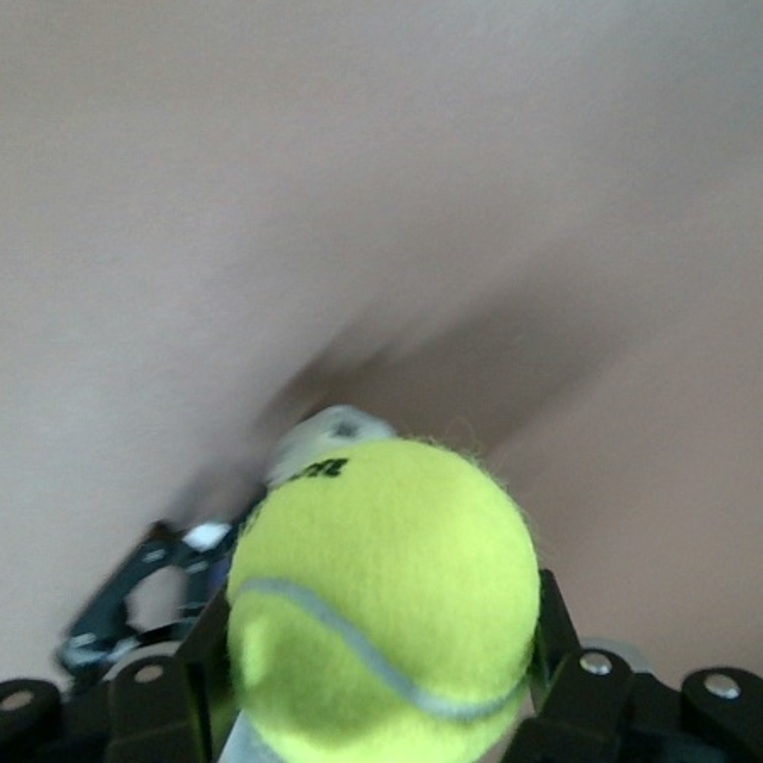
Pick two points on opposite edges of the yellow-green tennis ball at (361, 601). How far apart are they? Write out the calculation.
Physical size ≈ 6.2 cm
Opposite edges: (229, 601), (538, 601)
Size in pixels = 538 - 229 = 309 px
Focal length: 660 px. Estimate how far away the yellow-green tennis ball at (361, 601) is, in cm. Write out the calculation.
Distance from the camera = focal length · physical size / size in pixels = 660 · 6.2 / 309 = 13.2 cm
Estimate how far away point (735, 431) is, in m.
0.393
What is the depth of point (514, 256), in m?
0.357
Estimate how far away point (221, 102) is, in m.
0.331
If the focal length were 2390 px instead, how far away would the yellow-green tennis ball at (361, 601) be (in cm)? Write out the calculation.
Distance from the camera = focal length · physical size / size in pixels = 2390 · 6.2 / 309 = 48.0 cm
